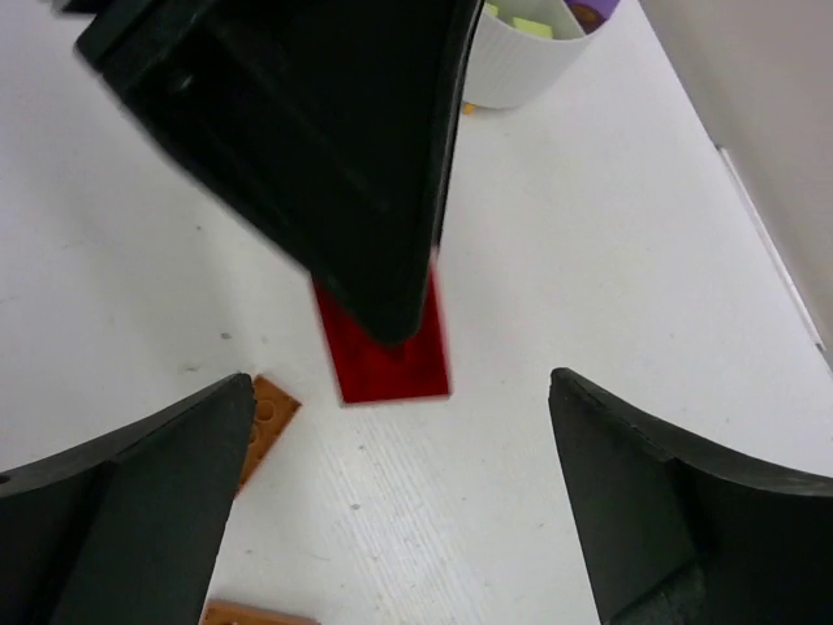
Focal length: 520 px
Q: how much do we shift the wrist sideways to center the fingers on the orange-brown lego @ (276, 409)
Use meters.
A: left: 0.078
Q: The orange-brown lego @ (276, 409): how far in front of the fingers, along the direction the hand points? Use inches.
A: 2.8
